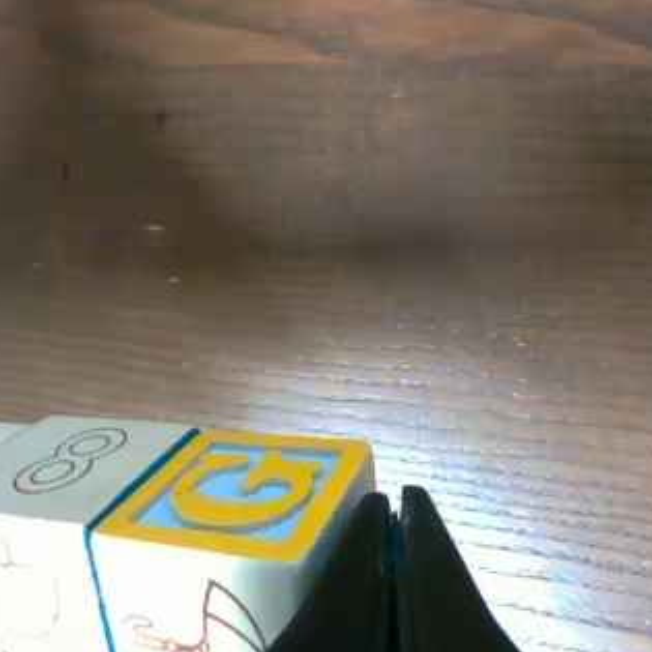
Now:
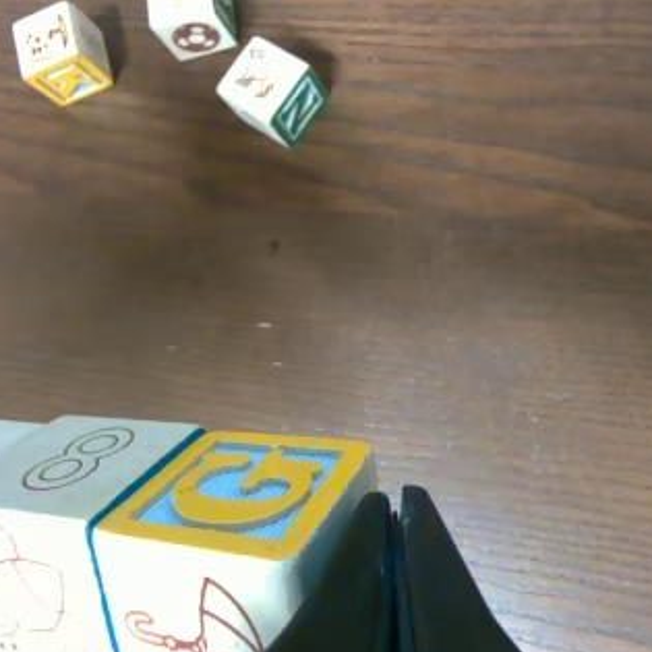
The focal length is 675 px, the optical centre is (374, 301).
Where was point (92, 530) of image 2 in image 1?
on the gripper
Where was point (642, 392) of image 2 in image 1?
out of view
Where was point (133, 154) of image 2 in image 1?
out of view
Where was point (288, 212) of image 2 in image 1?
[178, 68]
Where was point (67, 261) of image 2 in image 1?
out of view
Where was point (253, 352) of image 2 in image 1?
[142, 266]
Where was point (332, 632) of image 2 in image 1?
on the gripper
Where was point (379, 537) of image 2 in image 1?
on the gripper
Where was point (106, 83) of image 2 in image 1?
out of view
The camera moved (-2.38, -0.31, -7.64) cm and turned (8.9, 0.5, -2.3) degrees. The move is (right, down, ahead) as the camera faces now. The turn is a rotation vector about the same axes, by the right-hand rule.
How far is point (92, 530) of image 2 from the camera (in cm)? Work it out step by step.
Match in image 1: it moves with the camera, so can't triangulate
Estimated depth ≈ 8.6 cm
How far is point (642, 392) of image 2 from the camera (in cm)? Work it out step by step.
Match in image 1: out of view, so can't triangulate
Estimated depth ≈ 25.2 cm
